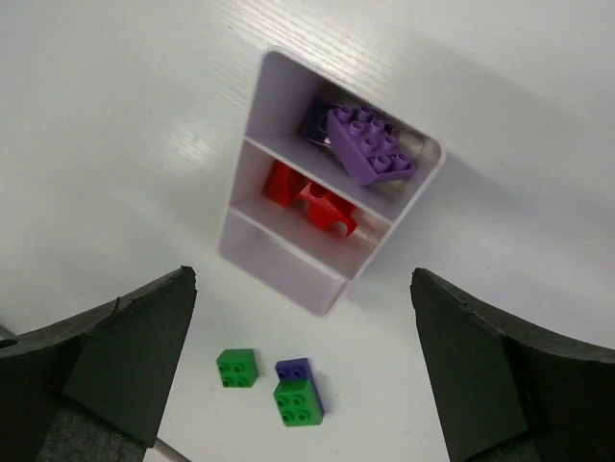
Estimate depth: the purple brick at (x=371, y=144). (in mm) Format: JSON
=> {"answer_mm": 237}
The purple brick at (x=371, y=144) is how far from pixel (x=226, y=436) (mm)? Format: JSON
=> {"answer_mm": 360}
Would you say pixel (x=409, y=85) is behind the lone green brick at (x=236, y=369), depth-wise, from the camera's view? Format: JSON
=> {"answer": false}
